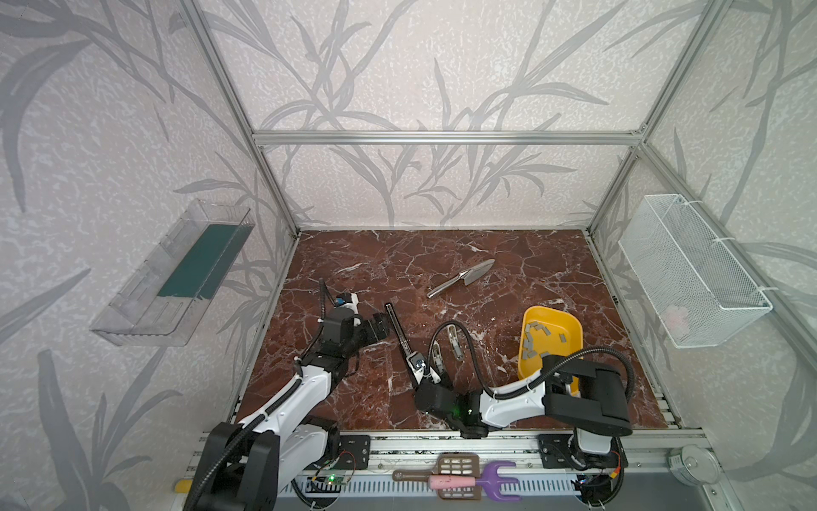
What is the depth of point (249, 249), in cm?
99.4
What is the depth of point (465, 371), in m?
0.887
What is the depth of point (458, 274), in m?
1.072
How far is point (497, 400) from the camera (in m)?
0.578
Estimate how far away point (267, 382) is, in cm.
86.9
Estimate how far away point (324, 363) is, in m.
0.625
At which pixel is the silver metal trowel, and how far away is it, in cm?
(469, 275), 108.1 cm
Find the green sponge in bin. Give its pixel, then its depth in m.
(207, 268), 0.642 m
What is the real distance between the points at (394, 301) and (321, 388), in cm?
46.4
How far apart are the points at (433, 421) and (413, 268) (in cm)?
49.8
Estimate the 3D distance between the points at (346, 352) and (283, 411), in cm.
22.3
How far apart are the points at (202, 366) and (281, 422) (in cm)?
48.0
